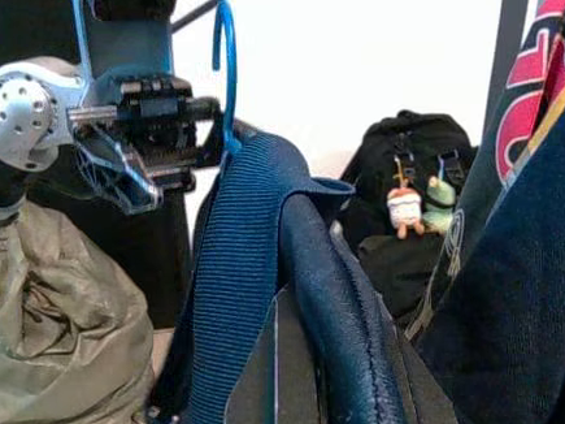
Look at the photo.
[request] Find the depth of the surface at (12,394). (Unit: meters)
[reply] 1.009 m.
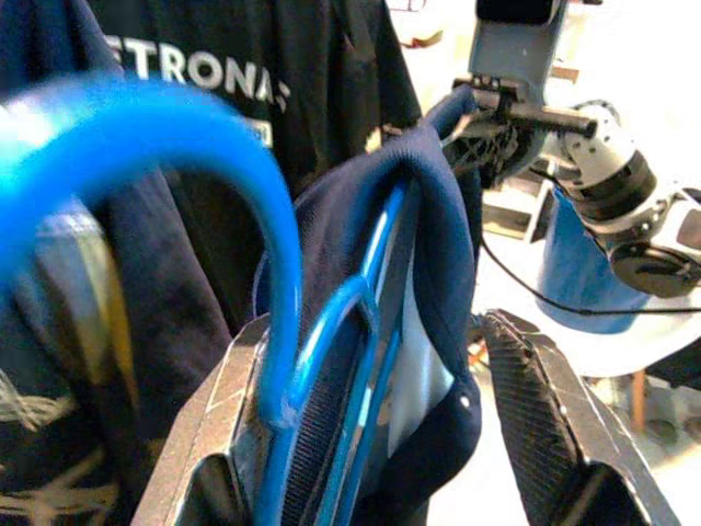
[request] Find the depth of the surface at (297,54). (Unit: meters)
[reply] 0.471 m.
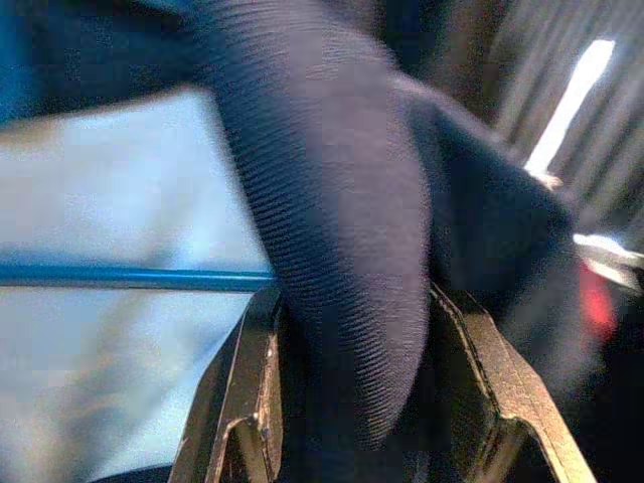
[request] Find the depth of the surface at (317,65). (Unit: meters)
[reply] 0.065 m.
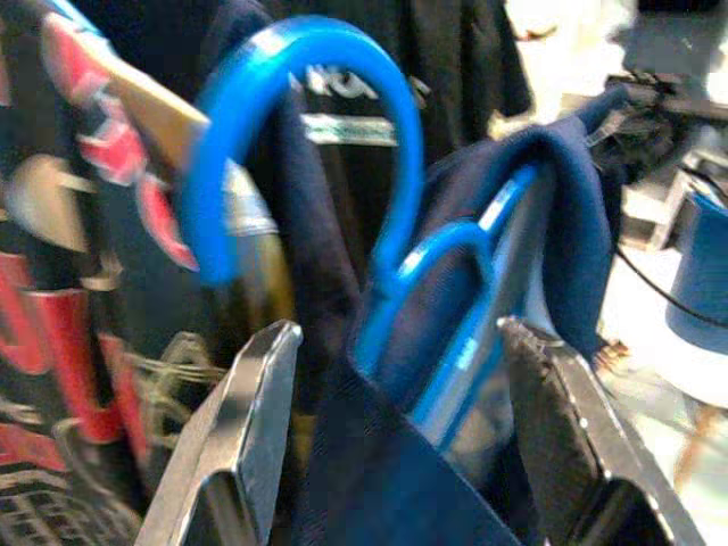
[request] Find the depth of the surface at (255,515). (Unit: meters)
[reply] 0.072 m.
